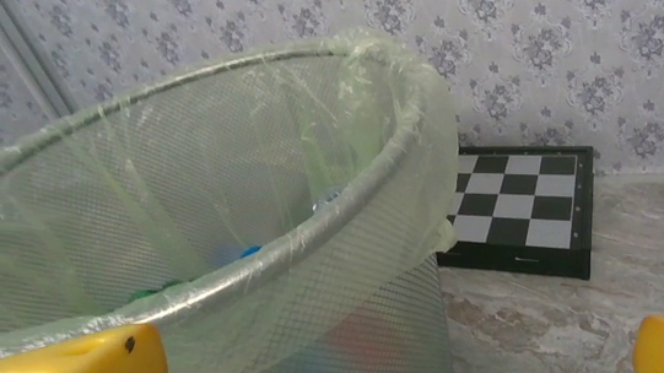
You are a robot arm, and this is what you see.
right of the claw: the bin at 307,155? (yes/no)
no
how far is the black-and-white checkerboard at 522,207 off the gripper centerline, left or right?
right 13.8 cm
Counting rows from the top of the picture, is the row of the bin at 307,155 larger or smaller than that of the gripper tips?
smaller
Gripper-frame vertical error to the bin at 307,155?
down 8.6 cm
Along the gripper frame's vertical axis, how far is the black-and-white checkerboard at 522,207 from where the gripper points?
down 19.3 cm
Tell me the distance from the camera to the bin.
38.4 cm
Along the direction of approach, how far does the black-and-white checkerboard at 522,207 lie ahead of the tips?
37.7 cm
